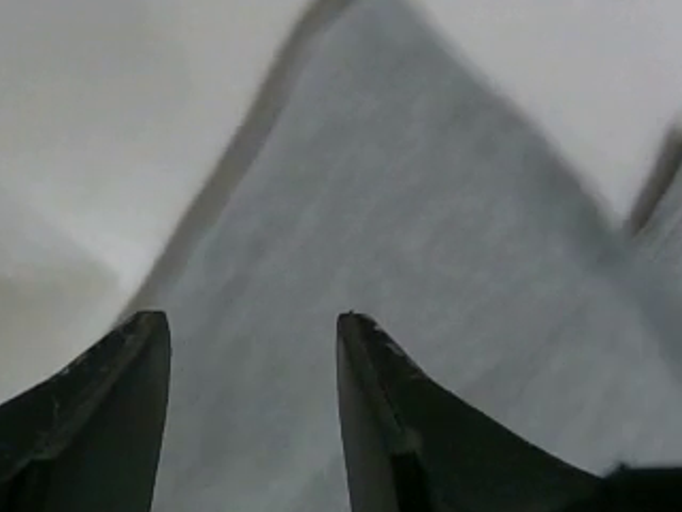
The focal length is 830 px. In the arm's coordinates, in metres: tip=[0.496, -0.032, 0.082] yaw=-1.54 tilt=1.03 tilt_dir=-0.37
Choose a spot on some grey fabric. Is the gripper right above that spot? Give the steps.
Grey fabric: pixel (401, 197)
Spot straight below the gripper: (121, 315)
Gap right in the image ≈ 0.084 m
Gap up in the image ≈ 0.031 m
Image right, in the arm's axes = (cos(yaw), sin(yaw)) = (cos(-1.54), sin(-1.54)) = (0.031, -1.000)
Image up, in the arm's axes = (-sin(yaw), cos(yaw)) = (1.000, 0.031)
Move = gap right × image right + gap up × image up = 0.084 × (0.031, -1.000) + 0.031 × (1.000, 0.031) = (0.034, -0.083) m
Goal = tip + move = (0.496, -0.032) + (0.034, -0.083) = (0.530, -0.115) m
Distance to move = √(0.034² + (-0.083)²) = 0.090 m
Lined up (within 0.02 m)? 0.090 ≥ 0.02, so no
